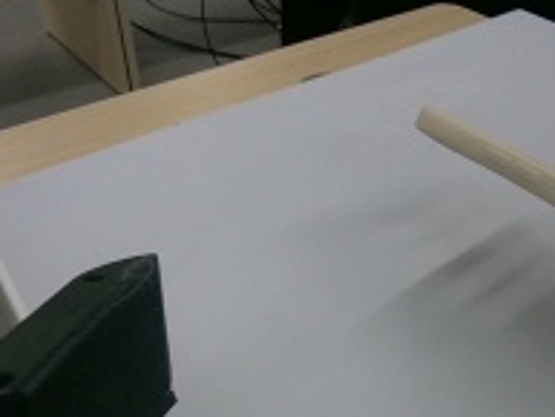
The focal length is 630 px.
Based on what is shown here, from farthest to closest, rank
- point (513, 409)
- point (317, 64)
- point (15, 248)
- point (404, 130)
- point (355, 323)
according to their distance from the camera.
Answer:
point (317, 64)
point (404, 130)
point (15, 248)
point (355, 323)
point (513, 409)

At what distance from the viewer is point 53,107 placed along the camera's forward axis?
1.82m

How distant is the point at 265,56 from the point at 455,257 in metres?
0.32

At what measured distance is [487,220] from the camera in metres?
0.37

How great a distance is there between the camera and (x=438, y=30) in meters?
0.64

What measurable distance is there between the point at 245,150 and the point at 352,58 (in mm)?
205

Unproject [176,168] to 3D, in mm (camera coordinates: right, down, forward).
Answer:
(-62, -25, 412)

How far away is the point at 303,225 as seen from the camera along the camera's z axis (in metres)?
0.36

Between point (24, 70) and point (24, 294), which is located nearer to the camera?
point (24, 294)

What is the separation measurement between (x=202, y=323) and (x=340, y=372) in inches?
2.85

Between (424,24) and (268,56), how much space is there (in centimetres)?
17.8

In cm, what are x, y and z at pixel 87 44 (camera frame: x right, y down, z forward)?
(-53.7, -47.1, 193.1)

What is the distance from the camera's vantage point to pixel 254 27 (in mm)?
2141

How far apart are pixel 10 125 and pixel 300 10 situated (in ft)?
2.67

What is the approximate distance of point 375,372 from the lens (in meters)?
0.28

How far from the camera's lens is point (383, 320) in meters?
0.31

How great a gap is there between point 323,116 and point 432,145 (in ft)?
0.27

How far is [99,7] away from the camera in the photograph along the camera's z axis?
174.5 centimetres

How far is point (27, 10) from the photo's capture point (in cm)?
235.0

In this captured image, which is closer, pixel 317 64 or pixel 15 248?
pixel 15 248

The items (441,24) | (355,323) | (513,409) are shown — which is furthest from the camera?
(441,24)

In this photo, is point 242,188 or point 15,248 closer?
point 15,248

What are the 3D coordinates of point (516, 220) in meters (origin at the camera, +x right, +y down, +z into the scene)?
(0.146, 0.007, 0.365)
